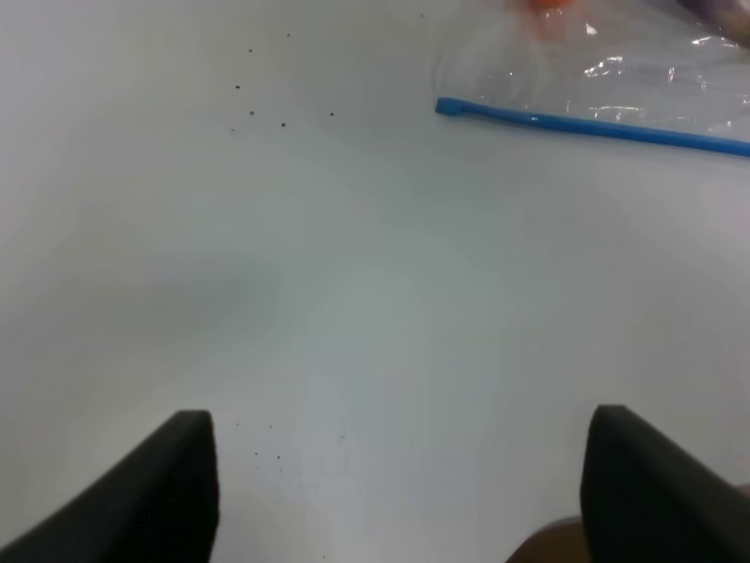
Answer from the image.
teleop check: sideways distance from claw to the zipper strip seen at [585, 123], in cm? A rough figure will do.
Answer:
13 centimetres right
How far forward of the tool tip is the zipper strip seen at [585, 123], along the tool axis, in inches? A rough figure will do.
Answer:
14 inches
